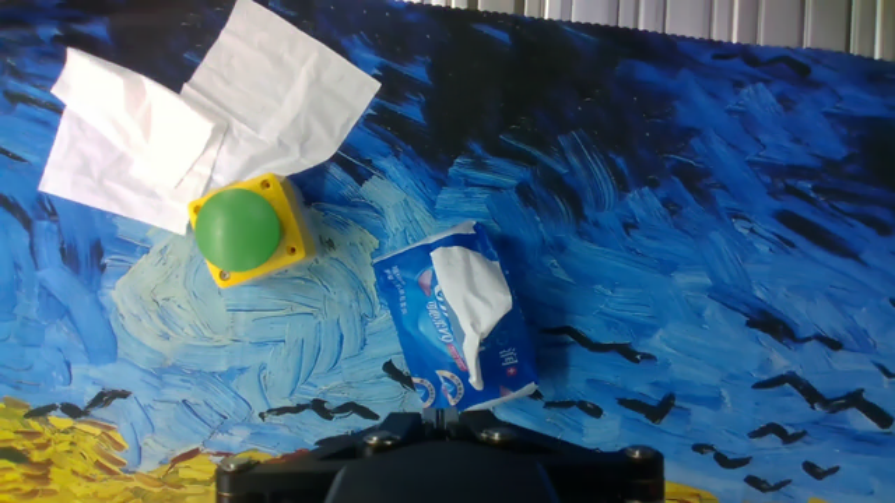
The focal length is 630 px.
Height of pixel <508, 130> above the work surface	0 mm.
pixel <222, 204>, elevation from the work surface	87 mm.
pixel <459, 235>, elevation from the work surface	34 mm.
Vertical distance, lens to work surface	533 mm.
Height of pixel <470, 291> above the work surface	70 mm.
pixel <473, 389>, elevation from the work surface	49 mm.
